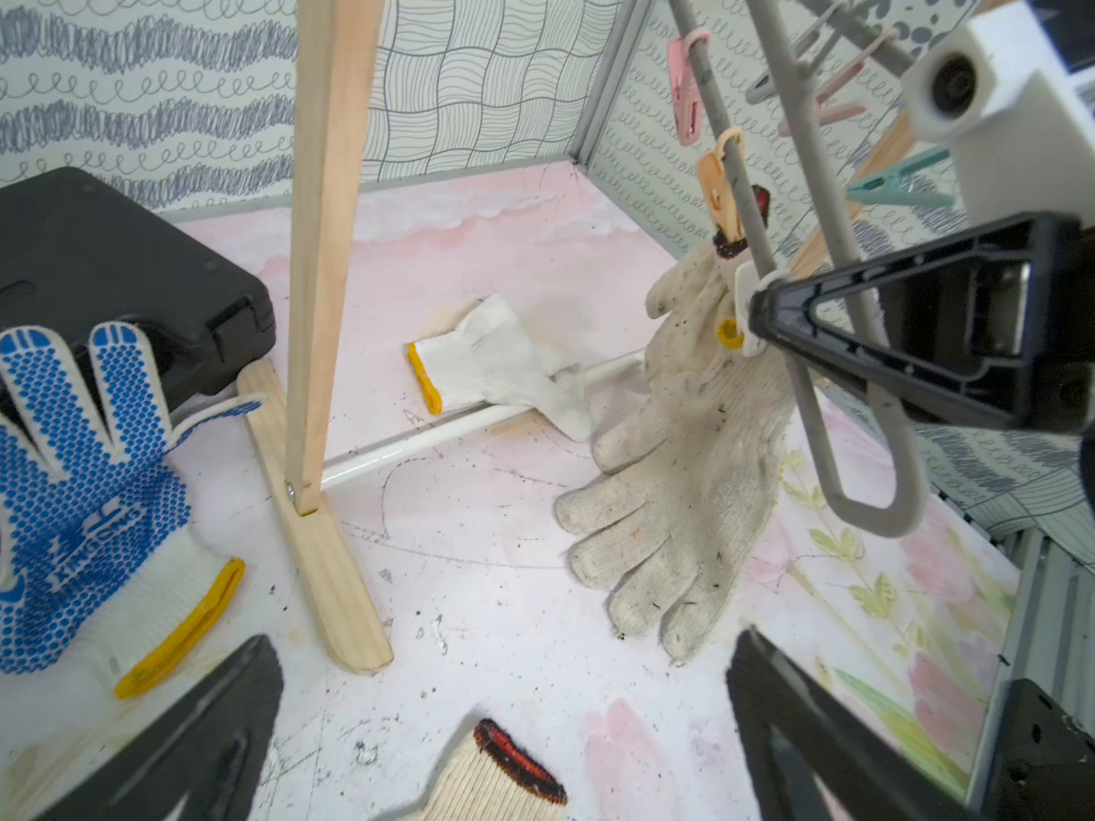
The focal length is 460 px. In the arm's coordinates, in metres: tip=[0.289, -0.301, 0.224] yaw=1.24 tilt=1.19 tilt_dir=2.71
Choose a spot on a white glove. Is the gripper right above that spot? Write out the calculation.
White glove: at (495, 356)
Going straight down, the gripper lands at: (409, 760)
Offset right in the picture ≈ 0.034 m
Offset up in the picture ≈ 0.255 m
Picture right, in the arm's axes = (cos(yaw), sin(yaw)) = (cos(1.24), sin(1.24)) = (0.325, 0.946)
Picture up, in the arm's axes = (-sin(yaw), cos(yaw)) = (-0.946, 0.325)
Move = offset right × picture right + offset up × picture up = 0.034 × (0.325, 0.946) + 0.255 × (-0.946, 0.325) = (-0.230, 0.115) m
Goal = tip + move = (0.289, -0.301) + (-0.230, 0.115) = (0.059, -0.186) m
Length of the move = √((-0.230)² + 0.115²) = 0.257 m
Lined up (within 0.02 m)? 0.257 ≥ 0.02, so no
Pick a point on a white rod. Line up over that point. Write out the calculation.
White rod: at (424, 439)
Going straight down, the gripper lands at: (409, 760)
Offset right in the picture ≈ -0.015 m (as if seen from straight overhead; perspective puts the point's pixel right of the landing spot)
Offset up in the picture ≈ 0.173 m
Picture right, in the arm's axes = (cos(yaw), sin(yaw)) = (cos(1.24), sin(1.24)) = (0.325, 0.946)
Picture up, in the arm's axes = (-sin(yaw), cos(yaw)) = (-0.946, 0.325)
Move = offset right × picture right + offset up × picture up = -0.015 × (0.325, 0.946) + 0.173 × (-0.946, 0.325) = (-0.169, 0.042) m
Goal = tip + move = (0.289, -0.301) + (-0.169, 0.042) = (0.120, -0.259) m
Length of the move = √((-0.169)² + 0.042²) = 0.174 m
Lined up before the move (within 0.02 m)? 0.174 ≥ 0.02, so no
